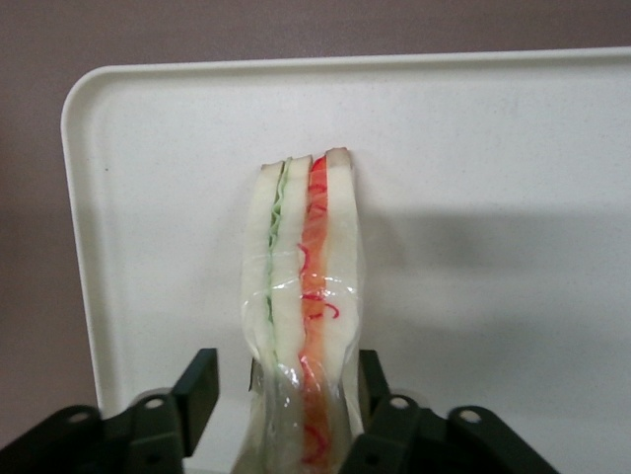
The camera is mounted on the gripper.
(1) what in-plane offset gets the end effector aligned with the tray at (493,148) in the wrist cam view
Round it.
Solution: Jog 0.09 metres right and 0.09 metres up.
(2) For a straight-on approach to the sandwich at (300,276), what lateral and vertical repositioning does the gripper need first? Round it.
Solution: Slide 0.01 metres right and 0.04 metres up.
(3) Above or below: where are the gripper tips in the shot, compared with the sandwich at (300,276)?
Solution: In the shot, the gripper tips are below the sandwich at (300,276).
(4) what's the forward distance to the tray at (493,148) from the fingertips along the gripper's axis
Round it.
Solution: The tray at (493,148) is 0.03 metres ahead.
